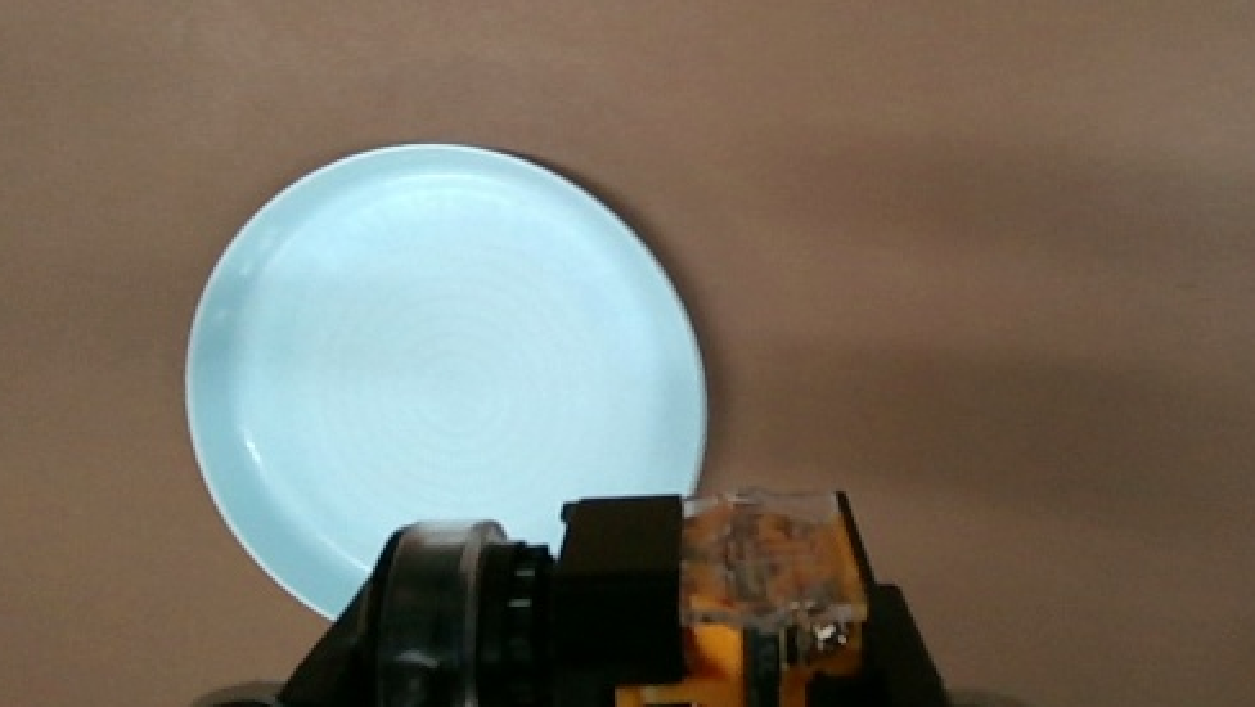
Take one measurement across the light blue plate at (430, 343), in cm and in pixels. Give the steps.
Real size: about 17.9 cm
Opposite edges: (191, 434), (669, 282)
Size in pixels = sqrt((669 - 191)^2 + (434 - 282)^2) = 502 px
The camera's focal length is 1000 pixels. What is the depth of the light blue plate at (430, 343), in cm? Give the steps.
Distance = focal length * real size / size in pixels = 1000 * 17.9 / 502 = 35.7 cm
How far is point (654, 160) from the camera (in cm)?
34.6
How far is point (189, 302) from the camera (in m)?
0.36
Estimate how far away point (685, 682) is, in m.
0.12
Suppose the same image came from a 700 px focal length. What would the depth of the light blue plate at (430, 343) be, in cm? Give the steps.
Distance = focal length * real size / size in pixels = 700 * 17.9 / 502 = 25.0 cm
